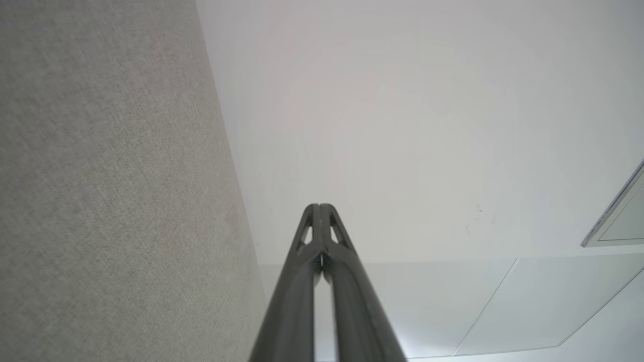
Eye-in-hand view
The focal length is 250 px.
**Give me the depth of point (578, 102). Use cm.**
Approx. 52.6 cm.

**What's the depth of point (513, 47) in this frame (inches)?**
Approx. 18.7 in.

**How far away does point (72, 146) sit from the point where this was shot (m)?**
Approx. 0.134 m.

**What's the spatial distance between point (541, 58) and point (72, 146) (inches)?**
Approx. 28.7 in.

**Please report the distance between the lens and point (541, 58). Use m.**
Approx. 0.482 m.

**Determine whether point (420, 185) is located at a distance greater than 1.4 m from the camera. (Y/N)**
N.

